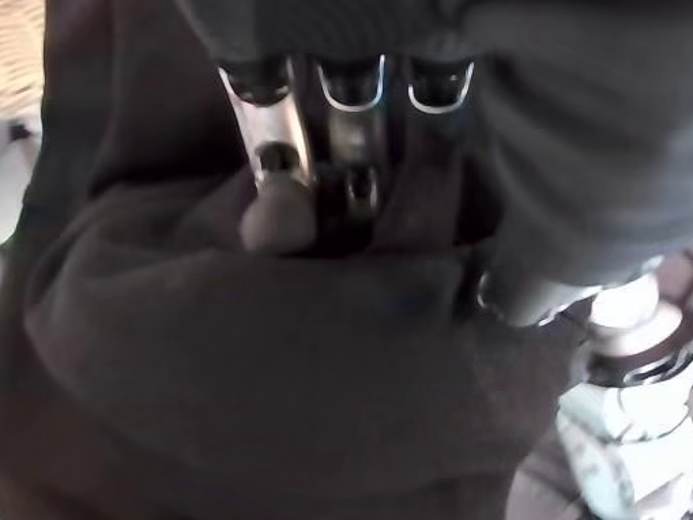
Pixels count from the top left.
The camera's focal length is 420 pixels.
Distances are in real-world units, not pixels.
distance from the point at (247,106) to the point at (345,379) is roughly 3in
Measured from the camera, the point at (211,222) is 5in away.
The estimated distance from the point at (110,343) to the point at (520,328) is 4in.
